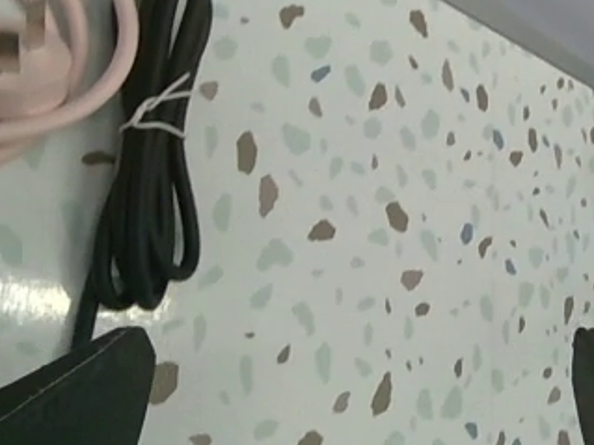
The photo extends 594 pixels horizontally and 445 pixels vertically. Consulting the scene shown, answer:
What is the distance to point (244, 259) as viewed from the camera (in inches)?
13.66

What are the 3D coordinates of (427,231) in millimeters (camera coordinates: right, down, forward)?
(80, 6, 441)

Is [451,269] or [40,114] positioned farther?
[451,269]

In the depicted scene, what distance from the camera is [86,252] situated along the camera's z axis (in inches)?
11.66

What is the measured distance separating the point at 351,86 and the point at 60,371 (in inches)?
12.09

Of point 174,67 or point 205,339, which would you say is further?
point 205,339

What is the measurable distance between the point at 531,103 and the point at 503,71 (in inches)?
1.69

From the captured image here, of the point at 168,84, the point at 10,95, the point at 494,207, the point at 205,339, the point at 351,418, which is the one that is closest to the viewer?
the point at 10,95

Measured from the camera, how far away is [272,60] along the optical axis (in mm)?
368

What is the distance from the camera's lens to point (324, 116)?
1.280 ft

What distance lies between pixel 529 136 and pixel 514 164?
3.4 cm

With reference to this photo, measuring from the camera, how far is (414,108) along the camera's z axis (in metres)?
0.44

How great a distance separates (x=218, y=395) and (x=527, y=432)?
0.889 ft

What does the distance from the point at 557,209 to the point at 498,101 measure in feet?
0.36

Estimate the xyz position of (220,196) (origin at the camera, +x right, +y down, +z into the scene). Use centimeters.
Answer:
(-3.4, -1.2, 34.1)

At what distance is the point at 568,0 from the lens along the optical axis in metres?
0.49

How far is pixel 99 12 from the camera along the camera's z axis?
29.9 cm

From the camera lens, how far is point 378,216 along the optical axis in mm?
412

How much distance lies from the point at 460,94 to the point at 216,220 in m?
0.22

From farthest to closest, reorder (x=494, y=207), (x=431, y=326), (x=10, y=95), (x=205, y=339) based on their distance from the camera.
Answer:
1. (x=494, y=207)
2. (x=431, y=326)
3. (x=205, y=339)
4. (x=10, y=95)

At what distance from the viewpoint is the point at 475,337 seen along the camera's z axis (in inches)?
18.37

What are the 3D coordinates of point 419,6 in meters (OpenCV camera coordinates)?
(0.078, -0.137, 0.454)

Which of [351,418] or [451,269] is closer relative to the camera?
[351,418]
